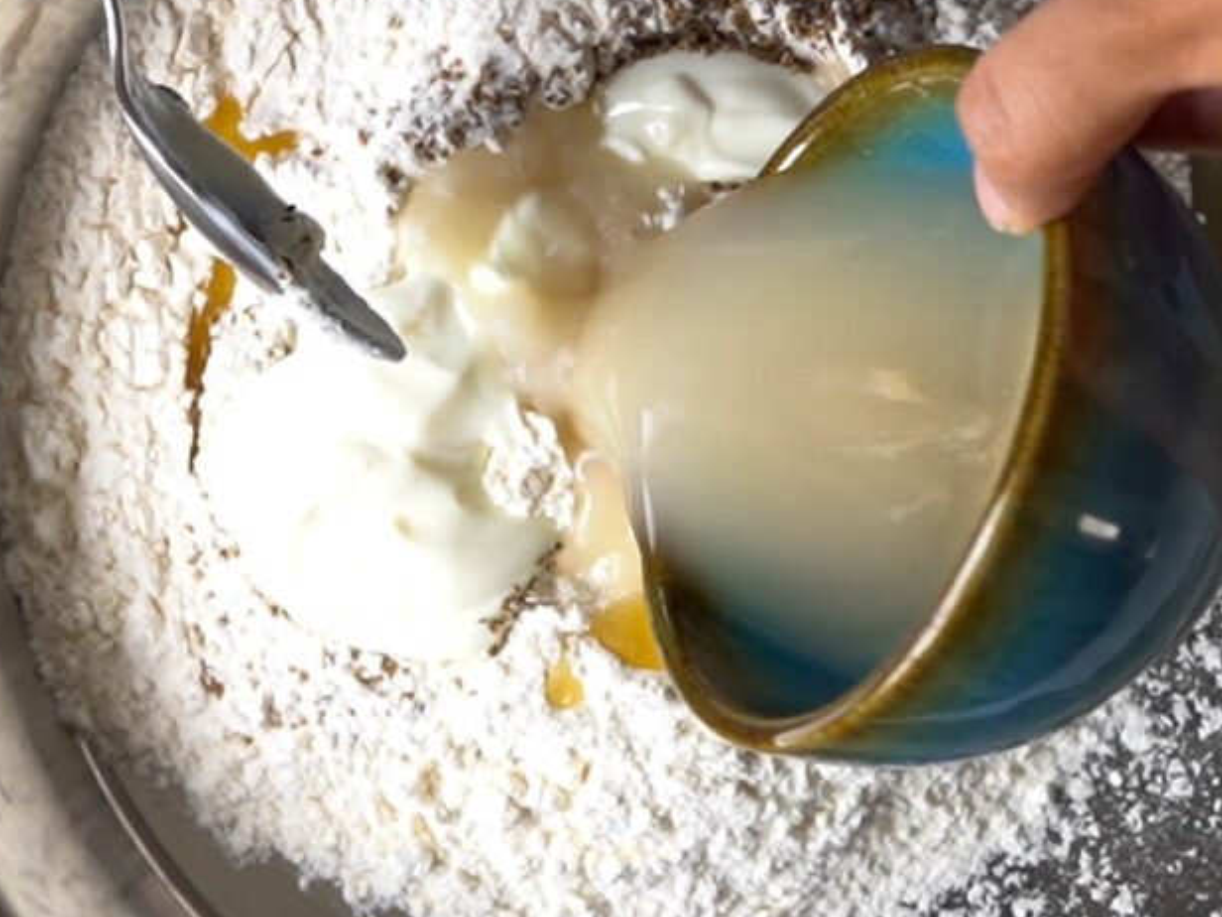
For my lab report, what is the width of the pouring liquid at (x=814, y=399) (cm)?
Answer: 6.5 centimetres
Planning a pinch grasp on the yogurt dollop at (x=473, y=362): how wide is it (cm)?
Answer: 5.3 centimetres
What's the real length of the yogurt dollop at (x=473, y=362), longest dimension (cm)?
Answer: 10.5 centimetres
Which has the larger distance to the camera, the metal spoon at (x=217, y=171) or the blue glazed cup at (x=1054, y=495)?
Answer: the metal spoon
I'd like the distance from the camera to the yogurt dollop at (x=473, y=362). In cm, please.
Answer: 47.6 centimetres
